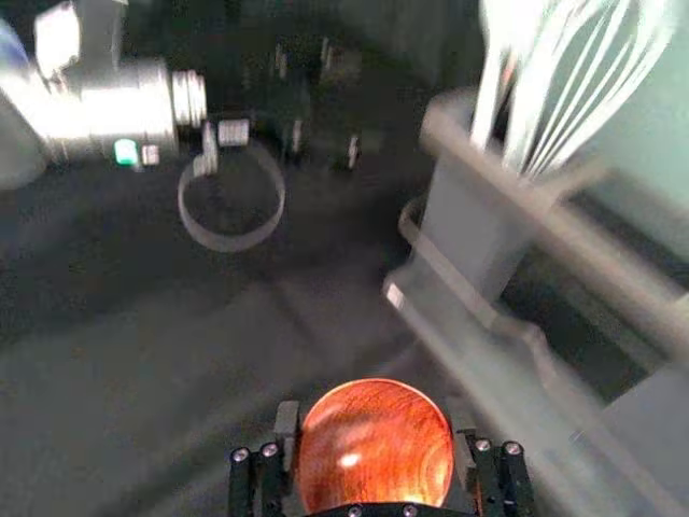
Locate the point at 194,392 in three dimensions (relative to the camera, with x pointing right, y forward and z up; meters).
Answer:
(-0.107, 0.301, -0.095)

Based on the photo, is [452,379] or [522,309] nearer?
[452,379]

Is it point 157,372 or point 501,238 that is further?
point 157,372

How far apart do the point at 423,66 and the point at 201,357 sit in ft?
1.788

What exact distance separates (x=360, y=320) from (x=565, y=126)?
193 millimetres

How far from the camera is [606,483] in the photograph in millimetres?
252

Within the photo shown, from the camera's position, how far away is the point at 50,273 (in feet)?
1.185

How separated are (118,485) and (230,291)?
151mm

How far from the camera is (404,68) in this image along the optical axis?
607mm

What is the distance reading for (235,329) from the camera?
32.9 centimetres

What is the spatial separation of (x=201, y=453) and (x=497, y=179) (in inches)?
9.85

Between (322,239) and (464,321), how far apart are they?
0.140 meters

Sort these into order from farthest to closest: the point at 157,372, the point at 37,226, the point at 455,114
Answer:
1. the point at 37,226
2. the point at 157,372
3. the point at 455,114

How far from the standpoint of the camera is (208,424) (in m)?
0.289

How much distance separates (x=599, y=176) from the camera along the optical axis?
21.1cm

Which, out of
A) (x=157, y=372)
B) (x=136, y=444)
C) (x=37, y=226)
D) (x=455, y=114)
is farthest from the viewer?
(x=37, y=226)

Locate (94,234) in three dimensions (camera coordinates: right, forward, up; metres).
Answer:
(-0.228, 0.384, 0.023)

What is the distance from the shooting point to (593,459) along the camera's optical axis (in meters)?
0.260

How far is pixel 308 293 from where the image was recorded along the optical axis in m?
0.346

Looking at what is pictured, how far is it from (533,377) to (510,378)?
1.5 cm

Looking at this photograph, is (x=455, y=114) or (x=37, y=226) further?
(x=37, y=226)

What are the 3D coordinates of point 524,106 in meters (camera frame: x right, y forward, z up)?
(0.090, 0.210, 0.076)

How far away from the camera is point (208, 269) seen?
0.360 metres
